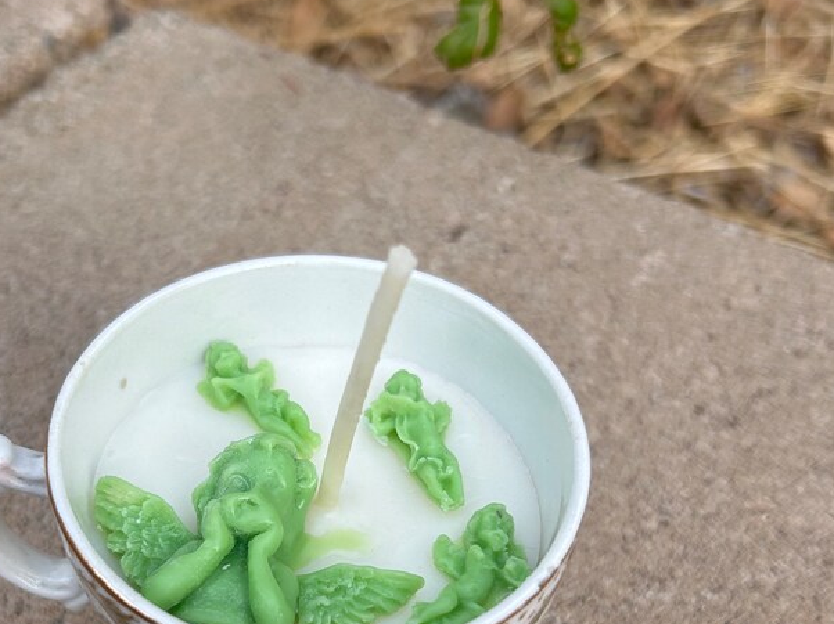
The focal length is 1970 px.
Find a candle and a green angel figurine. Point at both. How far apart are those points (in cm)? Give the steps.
Candle: pixel (367, 482), depth: about 34.5 cm
Green angel figurine: pixel (241, 551), depth: about 31.9 cm
Difference across the image: about 2.4 cm
Depth difference = 34.5 - 31.9 = 2.6 cm
Straight-line distance = sqrt(difference across the image^2 + depth difference^2) = sqrt(2.4^2 + 2.6^2) = 3.5 cm
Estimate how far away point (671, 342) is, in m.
0.456
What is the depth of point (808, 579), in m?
0.411
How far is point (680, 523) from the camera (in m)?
0.420
